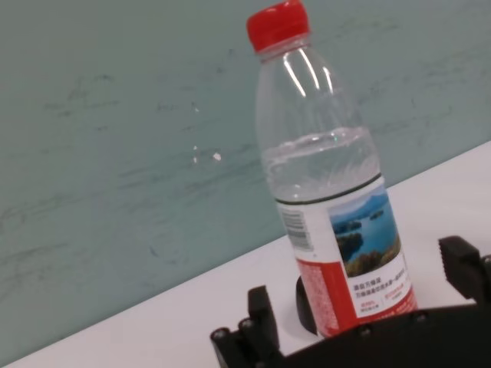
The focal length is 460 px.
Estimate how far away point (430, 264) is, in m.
0.409
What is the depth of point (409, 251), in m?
0.445
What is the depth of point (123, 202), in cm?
50.0
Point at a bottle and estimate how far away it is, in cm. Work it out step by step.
Position in the image: (319, 156)
Opposite edges: (268, 181), (375, 147)
Apparent size = sqrt((375 - 268)**2 + (181 - 147)**2) = 112 px
Physical size ~ 6.2 cm
Depth = focal length * physical size / apparent size = 460 * 6.2 / 112 = 25.5 cm
